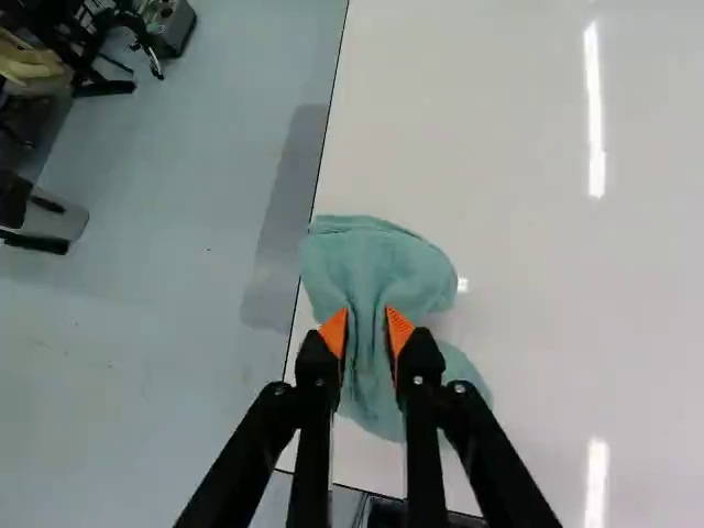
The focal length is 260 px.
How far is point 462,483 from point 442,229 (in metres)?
0.243

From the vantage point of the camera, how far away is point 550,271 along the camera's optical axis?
26.4cm

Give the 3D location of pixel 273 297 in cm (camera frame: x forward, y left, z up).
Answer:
(117.4, 39.8, -10.4)

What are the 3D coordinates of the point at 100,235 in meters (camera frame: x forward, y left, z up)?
(1.431, 1.455, 0.214)

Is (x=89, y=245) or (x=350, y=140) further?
(x=89, y=245)

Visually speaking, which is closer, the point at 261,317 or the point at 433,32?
the point at 433,32

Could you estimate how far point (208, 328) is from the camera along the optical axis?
1196 mm

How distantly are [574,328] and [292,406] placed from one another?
0.876ft

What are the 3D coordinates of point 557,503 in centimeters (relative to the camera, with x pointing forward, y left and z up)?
(21.2, -16.2, -19.1)

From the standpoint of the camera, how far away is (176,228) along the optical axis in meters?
1.356

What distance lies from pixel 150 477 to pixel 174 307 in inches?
28.67

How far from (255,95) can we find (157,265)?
106.0cm

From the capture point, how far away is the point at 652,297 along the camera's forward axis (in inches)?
9.52

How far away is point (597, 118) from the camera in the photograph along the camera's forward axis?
0.293 m

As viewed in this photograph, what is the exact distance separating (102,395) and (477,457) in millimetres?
1757

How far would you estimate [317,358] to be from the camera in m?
0.139

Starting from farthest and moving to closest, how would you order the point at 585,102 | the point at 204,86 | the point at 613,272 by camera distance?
the point at 204,86, the point at 585,102, the point at 613,272

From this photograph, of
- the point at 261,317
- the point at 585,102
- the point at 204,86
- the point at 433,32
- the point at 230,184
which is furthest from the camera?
the point at 204,86

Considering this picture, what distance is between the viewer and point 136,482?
3.568ft

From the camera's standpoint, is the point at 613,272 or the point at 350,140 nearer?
the point at 613,272

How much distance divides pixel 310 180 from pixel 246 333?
76.5 cm

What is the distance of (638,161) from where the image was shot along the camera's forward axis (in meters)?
0.274

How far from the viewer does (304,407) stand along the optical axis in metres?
0.116
